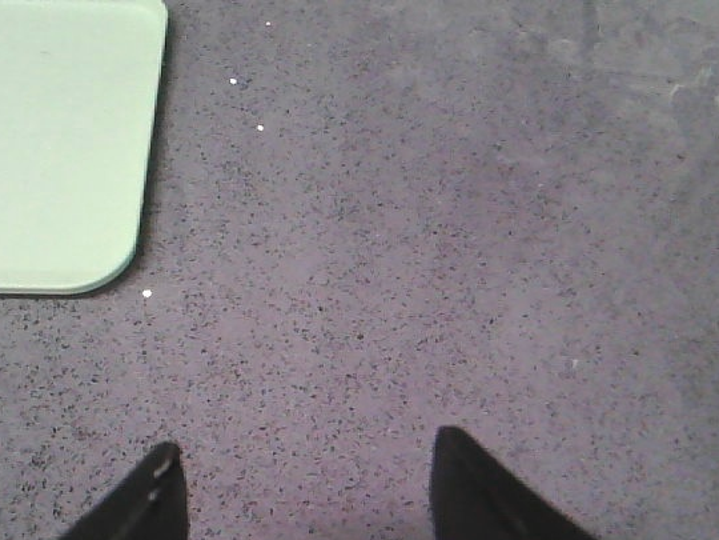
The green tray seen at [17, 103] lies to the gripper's left.
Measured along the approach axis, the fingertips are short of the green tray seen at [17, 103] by 34.5 cm.
